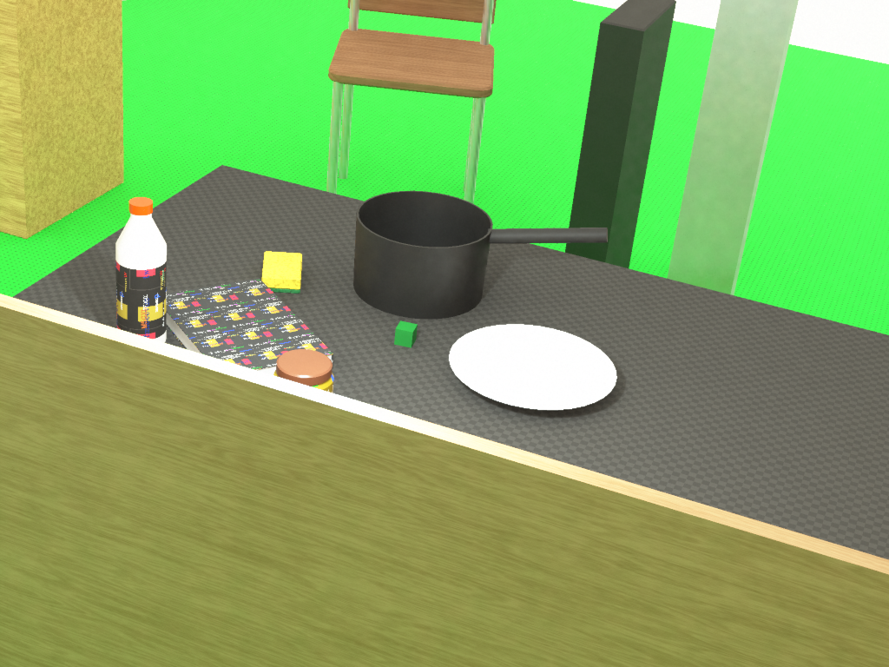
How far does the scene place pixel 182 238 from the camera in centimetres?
220.4

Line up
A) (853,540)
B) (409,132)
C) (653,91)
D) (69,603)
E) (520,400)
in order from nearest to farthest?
(69,603), (853,540), (520,400), (653,91), (409,132)

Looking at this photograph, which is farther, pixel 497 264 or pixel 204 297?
pixel 497 264

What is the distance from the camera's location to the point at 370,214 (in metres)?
2.133

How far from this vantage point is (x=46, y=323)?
4.437 ft

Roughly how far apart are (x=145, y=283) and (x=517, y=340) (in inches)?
20.46

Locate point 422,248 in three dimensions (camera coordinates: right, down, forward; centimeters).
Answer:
(-3.1, -11.8, 199.2)

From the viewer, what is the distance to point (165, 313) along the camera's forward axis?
190.0 cm

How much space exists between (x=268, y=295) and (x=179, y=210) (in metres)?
0.359

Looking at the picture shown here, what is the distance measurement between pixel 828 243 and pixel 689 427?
2.548 m

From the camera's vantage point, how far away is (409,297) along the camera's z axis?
2032 mm

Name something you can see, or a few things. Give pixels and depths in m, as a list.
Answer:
- book (239, 325): 1.932 m
- block (405, 333): 1.963 m

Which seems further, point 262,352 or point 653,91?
point 653,91

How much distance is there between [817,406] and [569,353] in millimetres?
345

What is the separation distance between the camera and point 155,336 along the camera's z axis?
189.4cm

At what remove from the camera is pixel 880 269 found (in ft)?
13.480

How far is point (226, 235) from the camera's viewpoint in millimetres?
2227

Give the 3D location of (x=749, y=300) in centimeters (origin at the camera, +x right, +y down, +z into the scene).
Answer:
(47.3, -5.0, 220.7)
